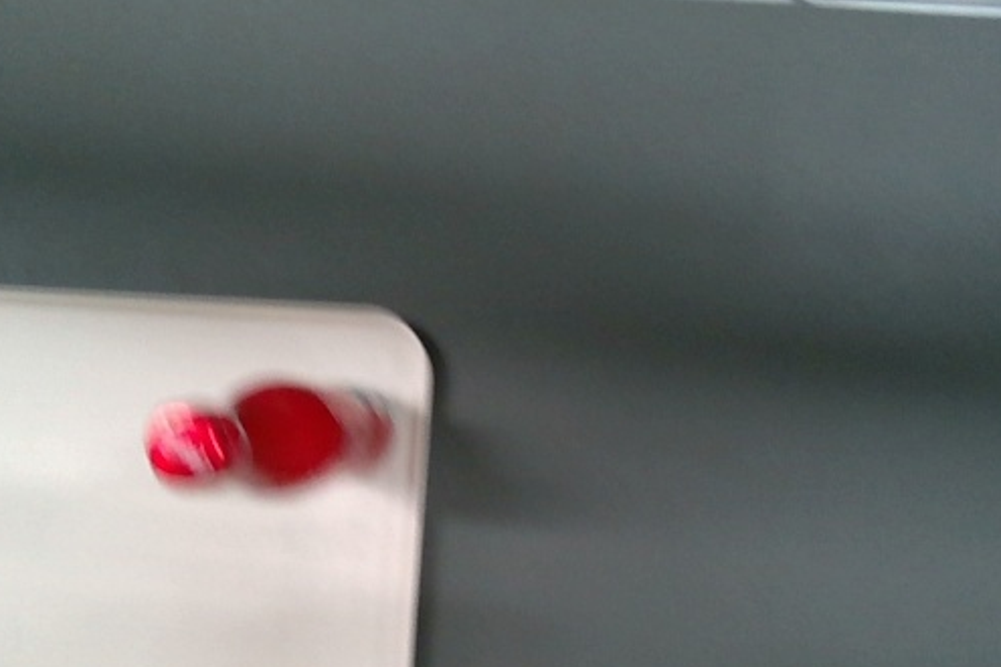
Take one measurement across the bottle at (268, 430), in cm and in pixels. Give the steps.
Real span ≈ 4.2 cm
Endpoints: (268, 385), (268, 484)
Apparent span = 484 - 385 = 99 px
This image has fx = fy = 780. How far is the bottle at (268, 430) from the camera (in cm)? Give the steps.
Depth = focal length · real span / apparent span = 780 · 4.2 / 99 = 33.1 cm
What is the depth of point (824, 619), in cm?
42.9
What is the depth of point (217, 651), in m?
0.457
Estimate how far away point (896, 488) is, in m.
0.425
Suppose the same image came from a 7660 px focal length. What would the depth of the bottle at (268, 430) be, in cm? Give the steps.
Depth = focal length · real span / apparent span = 7660 · 4.2 / 99 = 325.0 cm
